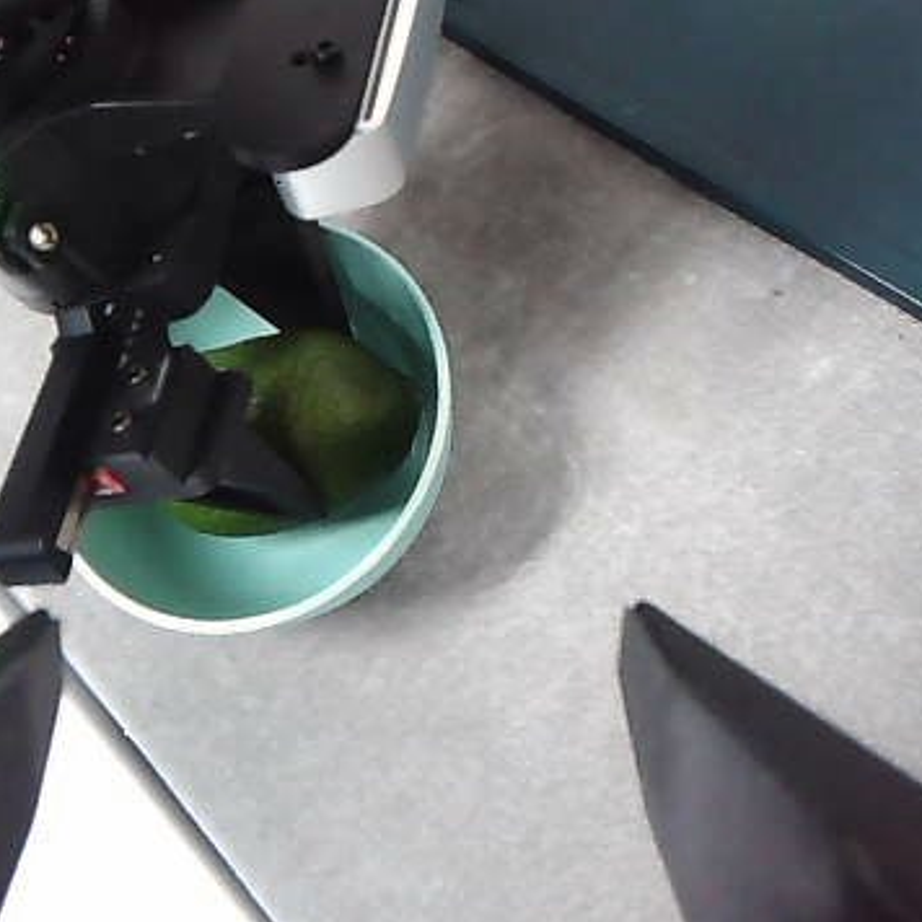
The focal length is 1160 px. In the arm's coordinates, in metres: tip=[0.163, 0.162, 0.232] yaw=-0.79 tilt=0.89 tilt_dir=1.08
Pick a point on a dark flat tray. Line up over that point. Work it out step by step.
Dark flat tray: pixel (814, 6)
Going straight down, the gripper lands at: (611, 825)
Offset right in the image ≈ 0.087 m
Offset up in the image ≈ 0.235 m
Image right, in the arm's axes = (cos(yaw), sin(yaw)) = (cos(-0.79), sin(-0.79)) = (0.704, -0.710)
Image up, in the arm's axes = (-sin(yaw), cos(yaw)) = (0.710, 0.704)
Move = offset right × image right + offset up × image up = 0.087 × (0.704, -0.710) + 0.235 × (0.710, 0.704) = (0.228, 0.104) m
Target = tip + move = (0.163, 0.162) + (0.228, 0.104) = (0.391, 0.266) m
Distance to move = √(0.228² + 0.104²) = 0.251 m
Lined up before moving (within 0.02 m)? 0.251 ≥ 0.02, so no
